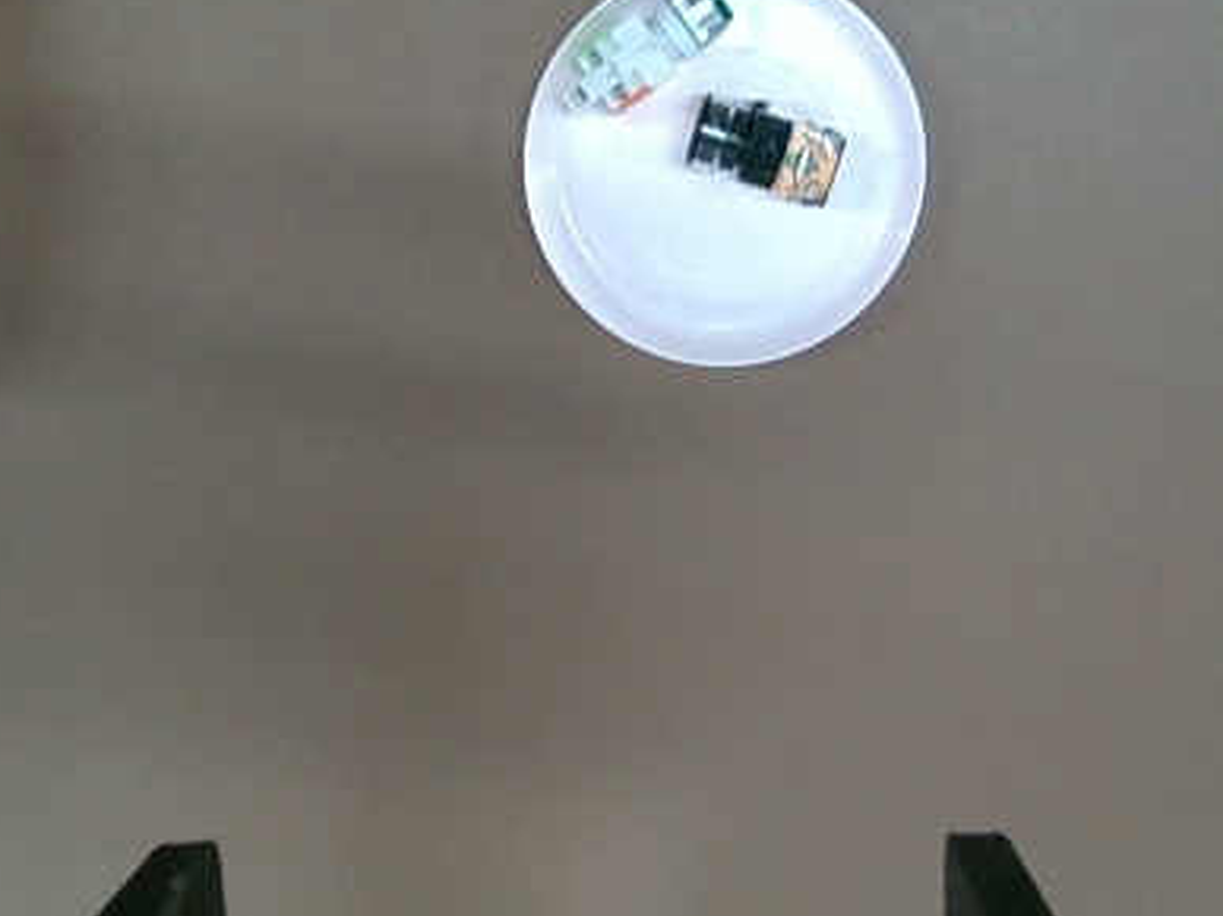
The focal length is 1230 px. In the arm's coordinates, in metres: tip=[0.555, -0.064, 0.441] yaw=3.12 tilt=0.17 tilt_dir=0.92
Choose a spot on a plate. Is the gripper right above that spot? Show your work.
Plate: at (722, 304)
Where the gripper would land: (726, 306)
Offset right in the picture: about -0.002 m
Offset up in the picture: about 0.001 m
Picture right, in the arm's axes = (cos(yaw), sin(yaw)) = (cos(3.12), sin(3.12)) = (-1.000, 0.022)
Picture up, in the arm's axes = (-sin(yaw), cos(yaw)) = (-0.022, -1.000)
Move = offset right * picture right + offset up * picture up = -0.002 * (-1.000, 0.022) + 0.001 * (-0.022, -1.000) = (0.002, -0.001) m
Goal = tip + move = (0.555, -0.064) + (0.002, -0.001) = (0.557, -0.065) m
Length of the move = sqrt(0.002^2 + (-0.001)^2) = 0.002 m
Lined up (within 0.02 m)? 0.002 < 0.02, so yes
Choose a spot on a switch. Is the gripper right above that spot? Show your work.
Switch: at (769, 146)
Where the gripper would land: (726, 306)
Offset right in the picture: about 0.020 m
Offset up in the picture: about 0.076 m
Picture right, in the arm's axes = (cos(yaw), sin(yaw)) = (cos(3.12), sin(3.12)) = (-1.000, 0.022)
Picture up, in the arm's axes = (-sin(yaw), cos(yaw)) = (-0.022, -1.000)
Move = offset right * picture right + offset up * picture up = 0.020 * (-1.000, 0.022) + 0.076 * (-0.022, -1.000) = (-0.022, -0.076) m
Goal = tip + move = (0.555, -0.064) + (-0.022, -0.076) = (0.533, -0.140) m
Length of the move = sqrt((-0.022)^2 + (-0.076)^2) = 0.079 m
Lined up (within 0.02 m)? 0.079 >= 0.02, so no
